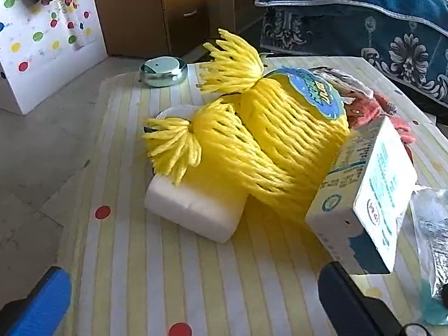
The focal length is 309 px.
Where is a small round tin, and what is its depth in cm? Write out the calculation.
Location: (163, 70)
Edge pixels: (139, 71), (185, 71)
Span in the image = 185 - 139 = 46 px
True span: about 6.4 cm
Depth = focal length * true span / span in the image = 309 * 6.4 / 46 = 43.0 cm
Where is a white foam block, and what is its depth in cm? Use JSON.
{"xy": [195, 205], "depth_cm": 21.6}
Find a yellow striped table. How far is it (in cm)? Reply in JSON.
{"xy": [195, 298], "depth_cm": 20.4}
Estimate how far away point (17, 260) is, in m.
0.747
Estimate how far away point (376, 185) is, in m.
0.174
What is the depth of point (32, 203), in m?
0.896
